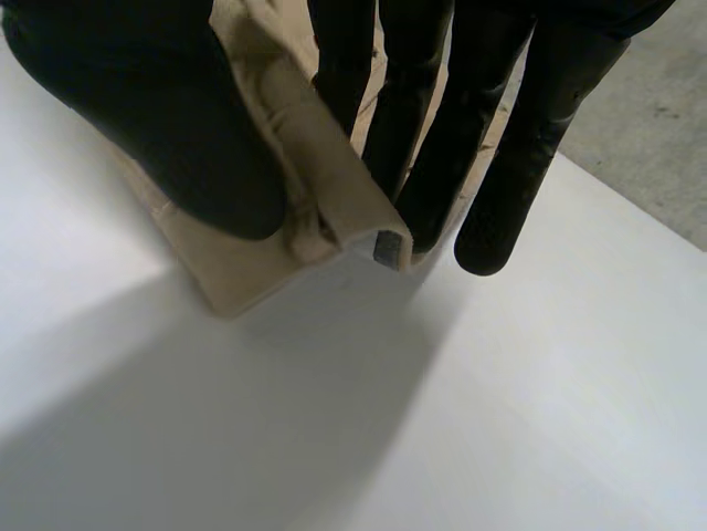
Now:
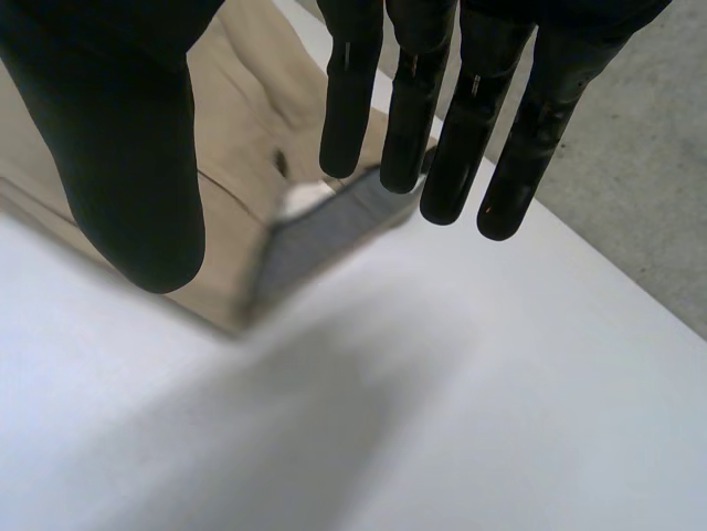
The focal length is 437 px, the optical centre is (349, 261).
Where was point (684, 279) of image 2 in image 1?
[636, 165]
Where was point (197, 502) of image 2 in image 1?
[240, 373]
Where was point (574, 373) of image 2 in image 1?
[564, 245]
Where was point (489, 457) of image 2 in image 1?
[511, 315]
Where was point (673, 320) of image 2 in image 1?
[630, 204]
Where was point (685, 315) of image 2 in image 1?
[639, 200]
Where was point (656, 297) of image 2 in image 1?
[612, 186]
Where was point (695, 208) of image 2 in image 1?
[642, 94]
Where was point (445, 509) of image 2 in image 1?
[483, 361]
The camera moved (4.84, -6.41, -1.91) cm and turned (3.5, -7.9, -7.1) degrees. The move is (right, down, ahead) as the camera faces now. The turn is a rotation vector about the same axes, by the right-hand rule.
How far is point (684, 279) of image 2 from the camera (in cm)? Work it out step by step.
Same point in image 1: (636, 165)
Lens distortion: small
Corrected for the turn = (636, 165) rotated by (-3.5, 7.9, 7.1) degrees = (737, 227)
Parallax in x = 737 − 684 = 53 px
Pixels from centre = 737 − 349 = 388 px
Depth = (focal length × move right − pixels from centre × move ahead) ÷ parallax = (437 × 4.84 − 388 × (-1.91)) ÷ 53 = (2115.08 − (-741.08)) ÷ 53 = 2856.16 ÷ 53 = 53.9 cm
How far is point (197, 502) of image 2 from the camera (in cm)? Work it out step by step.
Same point in image 1: (240, 373)
Lens distortion: small
Corrected for the turn = (240, 373) rotated by (-3.5, 7.9, 7.1) degrees = (286, 388)
Parallax in y = 388 − 502 = -114 px
Pixels from centre = 388 − 261 = 127 px
Depth = (focal length × move down − pixels from centre × move ahead) ÷ parallax = (437 × (-6.41) − 127 × (-1.91)) ÷ (-114) = (-2801.17 − (-242.57)) ÷ (-114) = -2558.6 ÷ (-114) = 22.4 cm
